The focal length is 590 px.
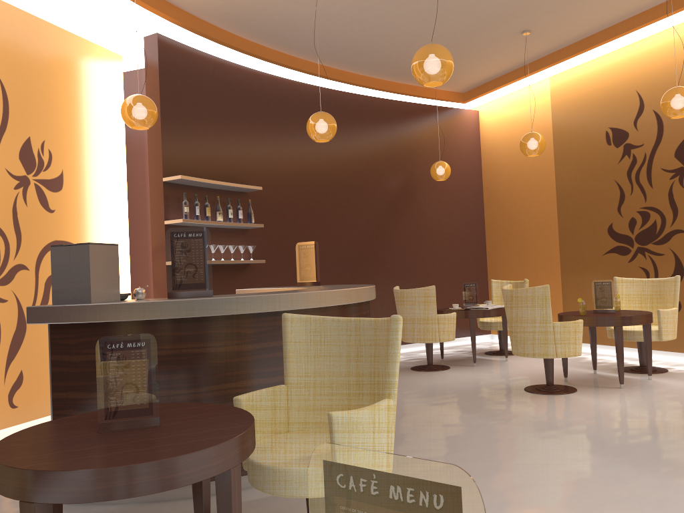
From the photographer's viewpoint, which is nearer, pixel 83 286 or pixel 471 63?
pixel 83 286

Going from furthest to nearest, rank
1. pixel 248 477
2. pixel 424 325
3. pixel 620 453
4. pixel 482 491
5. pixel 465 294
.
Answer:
1. pixel 465 294
2. pixel 424 325
3. pixel 620 453
4. pixel 482 491
5. pixel 248 477

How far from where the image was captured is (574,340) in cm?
536

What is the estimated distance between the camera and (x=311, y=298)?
3.59 meters

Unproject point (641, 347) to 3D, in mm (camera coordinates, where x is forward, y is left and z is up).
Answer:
(6402, -3238, -985)

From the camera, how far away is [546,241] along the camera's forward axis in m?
8.61

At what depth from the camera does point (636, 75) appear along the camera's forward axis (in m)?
7.27

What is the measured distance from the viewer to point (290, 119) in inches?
307

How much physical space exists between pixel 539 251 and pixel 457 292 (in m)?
1.42

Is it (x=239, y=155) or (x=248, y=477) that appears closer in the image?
(x=248, y=477)

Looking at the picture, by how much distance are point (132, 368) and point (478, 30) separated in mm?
6233

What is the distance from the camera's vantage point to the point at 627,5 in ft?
21.3

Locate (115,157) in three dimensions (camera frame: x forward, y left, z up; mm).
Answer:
(6560, 2512, 1091)

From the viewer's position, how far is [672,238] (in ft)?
22.7

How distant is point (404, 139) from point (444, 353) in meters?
3.26

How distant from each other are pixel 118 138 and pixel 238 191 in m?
1.44

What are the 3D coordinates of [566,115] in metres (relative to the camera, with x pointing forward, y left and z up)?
(8.24, -3.12, 1.96)

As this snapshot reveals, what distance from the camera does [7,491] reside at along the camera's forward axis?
174cm

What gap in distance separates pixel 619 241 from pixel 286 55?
484 cm

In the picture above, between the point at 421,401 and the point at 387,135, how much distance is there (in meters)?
4.65

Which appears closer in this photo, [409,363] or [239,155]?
[239,155]

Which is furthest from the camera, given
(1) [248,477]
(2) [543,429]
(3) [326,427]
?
(2) [543,429]

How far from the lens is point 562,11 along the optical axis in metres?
6.60
